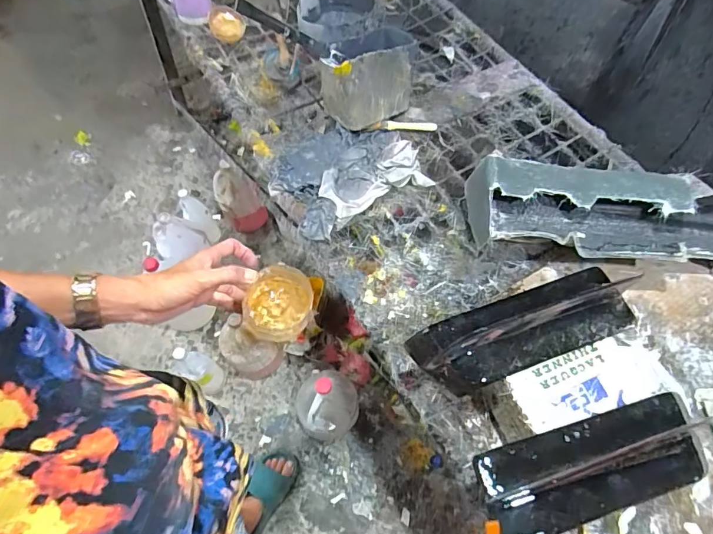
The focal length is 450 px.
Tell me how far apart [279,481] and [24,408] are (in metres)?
1.046

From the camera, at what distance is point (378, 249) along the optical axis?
0.756 m

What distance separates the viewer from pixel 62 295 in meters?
0.440

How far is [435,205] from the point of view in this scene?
808 mm

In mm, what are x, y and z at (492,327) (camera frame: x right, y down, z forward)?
(152, 66, 488)

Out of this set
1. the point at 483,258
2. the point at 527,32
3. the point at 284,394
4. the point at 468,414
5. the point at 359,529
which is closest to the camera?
the point at 468,414

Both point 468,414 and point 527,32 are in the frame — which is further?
point 527,32

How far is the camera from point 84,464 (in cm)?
28.6

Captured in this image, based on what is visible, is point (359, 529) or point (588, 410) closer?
point (588, 410)

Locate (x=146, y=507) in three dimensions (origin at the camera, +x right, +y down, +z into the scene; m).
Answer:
(-0.148, 0.171, 0.334)

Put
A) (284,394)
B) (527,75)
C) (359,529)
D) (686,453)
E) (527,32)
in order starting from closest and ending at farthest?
(686,453), (527,75), (359,529), (284,394), (527,32)

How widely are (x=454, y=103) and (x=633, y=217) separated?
0.415 m

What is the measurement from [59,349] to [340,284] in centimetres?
41.8

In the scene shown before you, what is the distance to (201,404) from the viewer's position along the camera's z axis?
0.721 metres

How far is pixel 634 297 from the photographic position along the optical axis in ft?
2.252

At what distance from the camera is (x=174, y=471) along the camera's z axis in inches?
15.10

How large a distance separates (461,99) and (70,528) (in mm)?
905

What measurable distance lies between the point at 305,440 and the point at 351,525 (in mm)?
245

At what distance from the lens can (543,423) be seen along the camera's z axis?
50.3 cm

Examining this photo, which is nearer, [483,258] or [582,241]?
[582,241]

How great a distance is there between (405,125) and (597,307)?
506 millimetres

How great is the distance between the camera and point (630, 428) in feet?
1.586

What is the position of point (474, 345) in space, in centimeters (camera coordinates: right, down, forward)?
(14.0, 9.0, 52.0)
